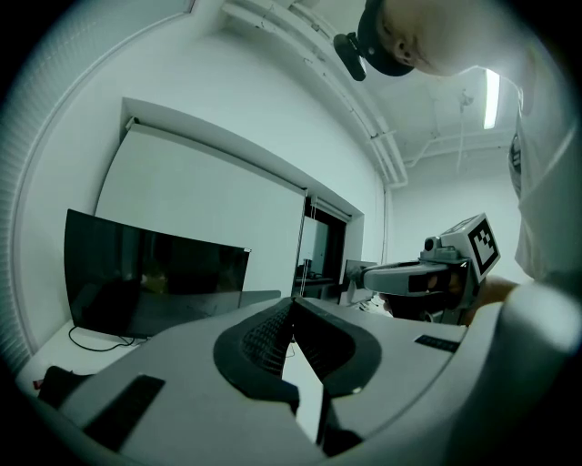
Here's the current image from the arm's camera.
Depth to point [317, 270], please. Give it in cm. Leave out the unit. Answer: 155.8
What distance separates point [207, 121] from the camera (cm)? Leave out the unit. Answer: 53.0
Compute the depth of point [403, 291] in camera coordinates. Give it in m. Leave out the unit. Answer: 0.120
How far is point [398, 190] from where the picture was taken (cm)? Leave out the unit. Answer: 254.4
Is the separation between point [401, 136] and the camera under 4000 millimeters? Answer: yes
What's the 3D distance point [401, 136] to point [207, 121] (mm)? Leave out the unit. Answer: 3331
